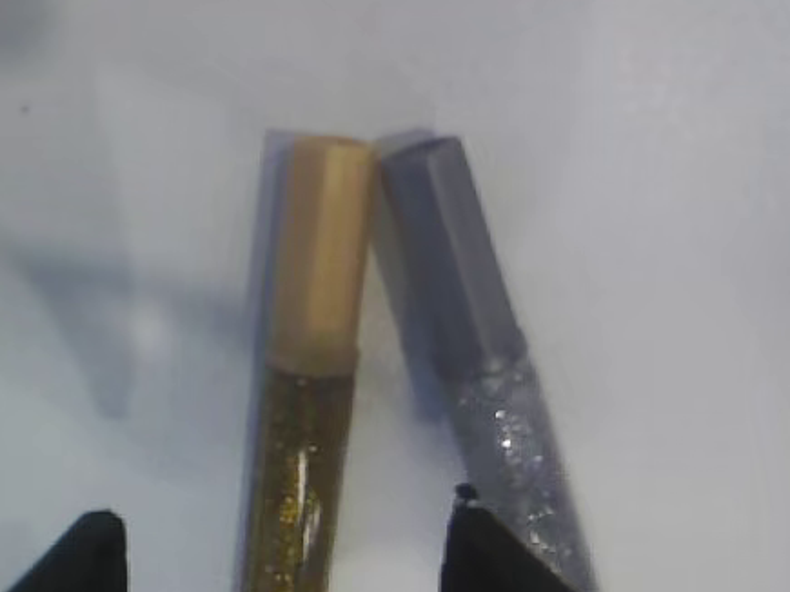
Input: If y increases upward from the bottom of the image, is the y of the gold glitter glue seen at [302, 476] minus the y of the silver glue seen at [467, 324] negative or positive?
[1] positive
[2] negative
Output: 2
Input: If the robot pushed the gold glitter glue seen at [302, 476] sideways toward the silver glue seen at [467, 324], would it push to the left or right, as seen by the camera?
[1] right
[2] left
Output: 1
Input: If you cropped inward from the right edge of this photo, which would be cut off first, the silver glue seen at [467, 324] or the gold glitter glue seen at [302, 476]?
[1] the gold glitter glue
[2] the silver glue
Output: 2
